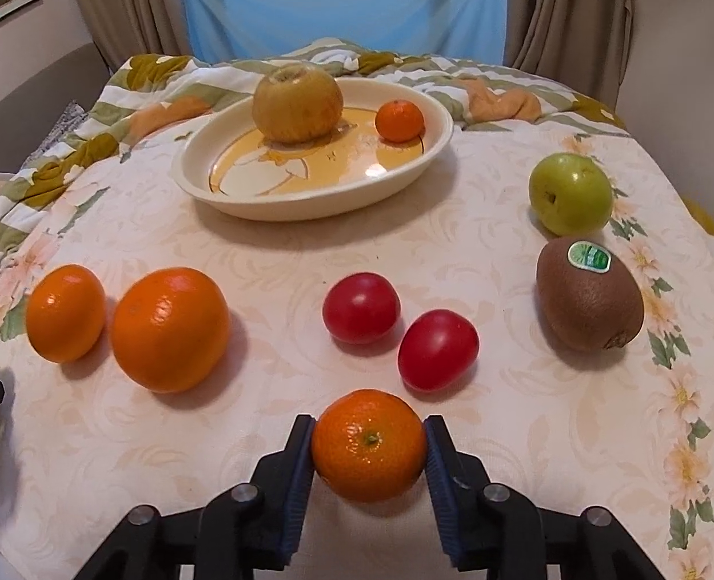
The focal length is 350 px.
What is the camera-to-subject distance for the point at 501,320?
16.0 centimetres

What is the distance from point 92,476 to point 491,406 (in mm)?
198

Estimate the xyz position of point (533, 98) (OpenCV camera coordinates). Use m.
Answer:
(0.429, -0.499, 0.706)

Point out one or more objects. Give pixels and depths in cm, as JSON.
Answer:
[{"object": "tiny mandarin", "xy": [399, 120], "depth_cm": 23.7}, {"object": "yellowish apple", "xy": [298, 102], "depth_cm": 23.0}, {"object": "small green apple", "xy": [571, 194], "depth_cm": 16.6}, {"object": "small mandarin", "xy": [368, 444], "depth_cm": 9.4}, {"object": "kiwi", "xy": [590, 295], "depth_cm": 12.3}, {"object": "big orange", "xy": [171, 329], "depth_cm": 12.6}]

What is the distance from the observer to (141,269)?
0.203 m

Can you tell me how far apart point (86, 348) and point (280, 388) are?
12.3 centimetres

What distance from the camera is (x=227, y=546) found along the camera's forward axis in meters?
0.052

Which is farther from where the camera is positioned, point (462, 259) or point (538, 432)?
point (462, 259)

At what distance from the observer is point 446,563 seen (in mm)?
97

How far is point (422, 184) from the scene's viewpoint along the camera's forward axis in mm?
229

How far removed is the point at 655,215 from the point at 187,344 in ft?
1.094

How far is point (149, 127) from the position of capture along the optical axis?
74.8 cm

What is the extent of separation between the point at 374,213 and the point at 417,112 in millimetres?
98

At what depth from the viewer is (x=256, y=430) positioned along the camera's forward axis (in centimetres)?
13.5

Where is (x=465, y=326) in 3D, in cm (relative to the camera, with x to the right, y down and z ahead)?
(4.3, 1.4, 13.4)

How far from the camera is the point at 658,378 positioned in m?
0.131

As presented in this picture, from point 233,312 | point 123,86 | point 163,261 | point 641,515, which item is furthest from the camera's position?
point 123,86

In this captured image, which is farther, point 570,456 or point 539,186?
point 539,186
